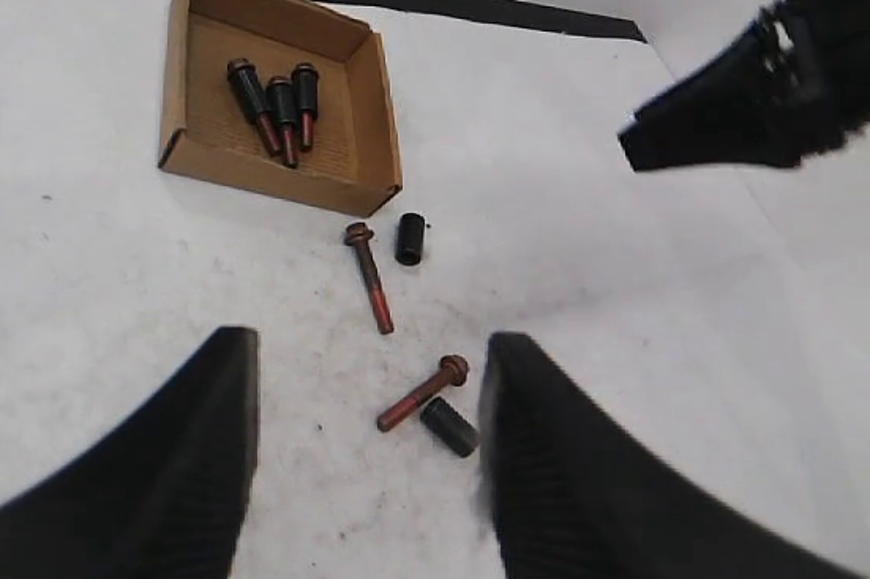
**In this image, is the cardboard box at x=273, y=180 narrower than 200 mm? Write 1 for yes and 0 for no.**
1

**What's the as-the-crow-flies distance from the cardboard box at x=273, y=180 to the sleeve at x=411, y=239? Answer in mm. Digits only.**
103

**Estimate how far from the lens the sleeve at x=411, y=239 is. Answer in mm. Digits only.**
524

